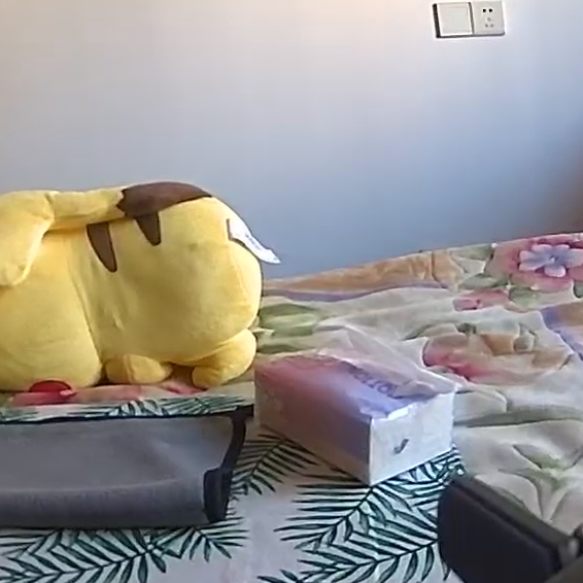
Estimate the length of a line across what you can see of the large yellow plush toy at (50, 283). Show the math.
Real size ≈ 21.1 cm
Endpoints: (43, 192), (58, 381)
Size in pixels = √((58 - 43)² + (381 - 192)²) = 190 px
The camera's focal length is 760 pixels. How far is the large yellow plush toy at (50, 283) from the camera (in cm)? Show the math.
Depth = focal length · real size / size in pixels = 760 · 21.1 / 190 = 84.4 cm
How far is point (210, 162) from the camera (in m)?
1.778
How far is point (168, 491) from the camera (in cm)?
49.7
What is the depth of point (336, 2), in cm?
163.8
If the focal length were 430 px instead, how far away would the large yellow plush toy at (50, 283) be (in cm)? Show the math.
Depth = focal length · real size / size in pixels = 430 · 21.1 / 190 = 47.8 cm
